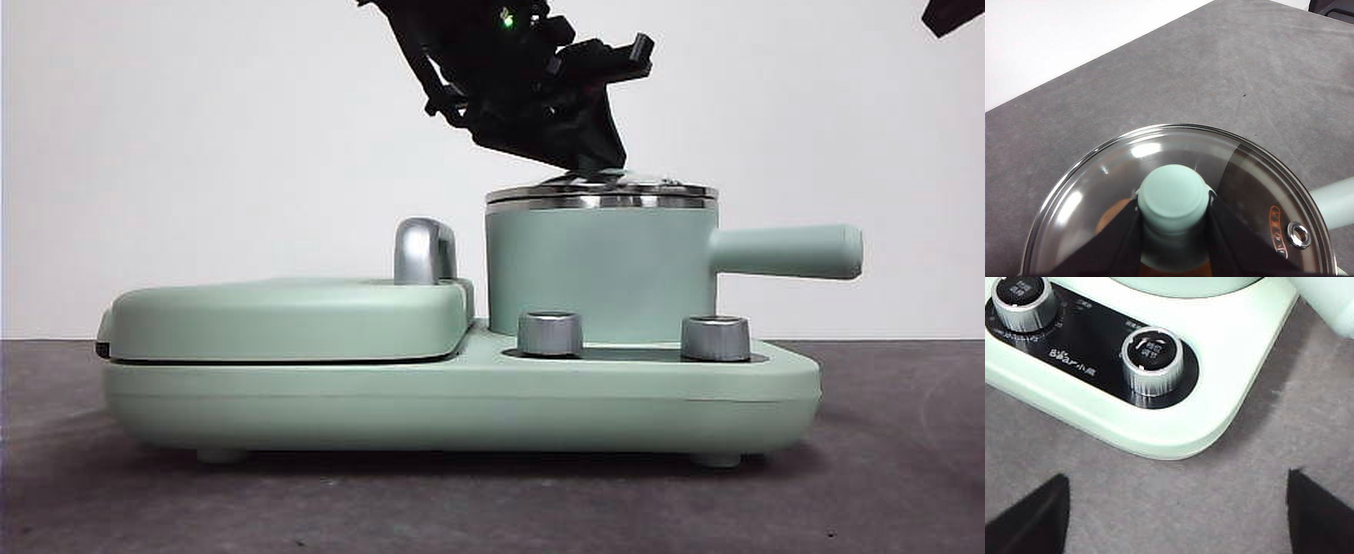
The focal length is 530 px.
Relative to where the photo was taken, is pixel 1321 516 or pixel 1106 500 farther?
pixel 1106 500

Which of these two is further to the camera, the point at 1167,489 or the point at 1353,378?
the point at 1353,378

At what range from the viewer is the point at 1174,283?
31.1cm

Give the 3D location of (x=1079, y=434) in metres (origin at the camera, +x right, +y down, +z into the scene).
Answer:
(-0.056, 0.012, 0.338)

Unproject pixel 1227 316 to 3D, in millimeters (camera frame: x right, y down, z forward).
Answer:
(35, -59, 316)

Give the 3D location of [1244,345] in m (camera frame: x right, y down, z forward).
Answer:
(0.043, -0.041, 0.307)

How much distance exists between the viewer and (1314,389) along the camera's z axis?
1.168 feet

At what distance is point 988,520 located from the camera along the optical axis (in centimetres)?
31.3

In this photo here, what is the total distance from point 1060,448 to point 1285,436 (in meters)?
0.140

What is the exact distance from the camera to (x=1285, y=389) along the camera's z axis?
356 millimetres

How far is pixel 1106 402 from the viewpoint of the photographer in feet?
0.942

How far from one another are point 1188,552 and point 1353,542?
0.222m

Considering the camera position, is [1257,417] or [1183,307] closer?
[1183,307]

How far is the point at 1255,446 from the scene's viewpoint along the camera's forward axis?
33.5 cm

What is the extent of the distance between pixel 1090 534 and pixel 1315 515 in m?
0.225

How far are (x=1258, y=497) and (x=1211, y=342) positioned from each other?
0.095 meters

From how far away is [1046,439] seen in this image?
1.105ft

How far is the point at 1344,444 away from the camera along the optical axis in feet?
1.102

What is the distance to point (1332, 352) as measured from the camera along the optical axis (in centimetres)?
36.9

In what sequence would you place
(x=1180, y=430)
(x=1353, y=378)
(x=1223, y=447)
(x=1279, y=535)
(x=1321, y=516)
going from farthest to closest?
(x=1353, y=378)
(x=1223, y=447)
(x=1279, y=535)
(x=1180, y=430)
(x=1321, y=516)

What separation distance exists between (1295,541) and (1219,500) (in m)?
0.204

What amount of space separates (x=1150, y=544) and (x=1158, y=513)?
0.71 inches

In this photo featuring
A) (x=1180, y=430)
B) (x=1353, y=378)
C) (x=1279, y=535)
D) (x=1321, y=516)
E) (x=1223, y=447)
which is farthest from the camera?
(x=1353, y=378)
